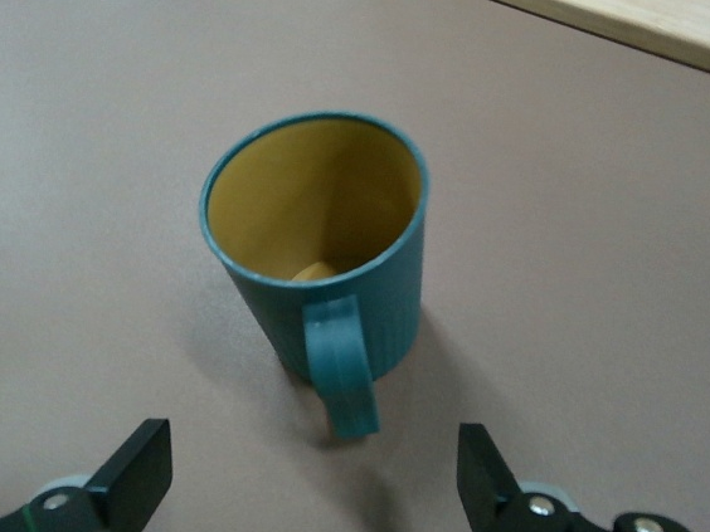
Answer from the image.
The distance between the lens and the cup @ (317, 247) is 255mm.
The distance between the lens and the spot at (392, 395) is 223mm.
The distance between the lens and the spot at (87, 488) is 113mm.
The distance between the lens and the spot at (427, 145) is 315mm.
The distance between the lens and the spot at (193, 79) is 386mm.
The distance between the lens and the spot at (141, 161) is 335mm.
